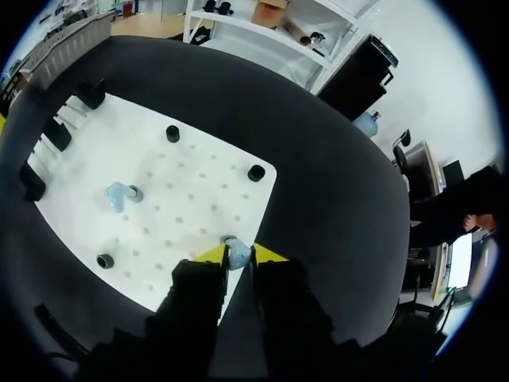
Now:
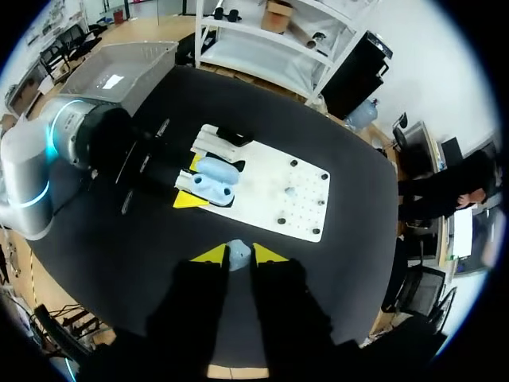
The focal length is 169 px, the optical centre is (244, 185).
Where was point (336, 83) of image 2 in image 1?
[333, 89]
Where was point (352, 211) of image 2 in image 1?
[326, 263]
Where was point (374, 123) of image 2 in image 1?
[372, 141]
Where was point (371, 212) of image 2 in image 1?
[368, 262]
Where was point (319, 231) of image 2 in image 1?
hidden
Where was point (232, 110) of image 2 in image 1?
[125, 67]
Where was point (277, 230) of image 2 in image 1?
[101, 275]
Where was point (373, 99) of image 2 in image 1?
[374, 111]
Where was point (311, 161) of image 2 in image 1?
[227, 139]
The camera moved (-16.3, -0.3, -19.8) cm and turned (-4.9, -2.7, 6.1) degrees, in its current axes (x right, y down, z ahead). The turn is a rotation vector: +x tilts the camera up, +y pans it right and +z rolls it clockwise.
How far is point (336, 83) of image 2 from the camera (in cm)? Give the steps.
Match in image 1: (333, 89)
Lens distortion: too large to triangulate
Depth by eye ≈ 115.9 cm
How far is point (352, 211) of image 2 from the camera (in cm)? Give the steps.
Match in image 1: (326, 263)
Lens distortion: too large to triangulate
Depth by eye ≈ 34.6 cm
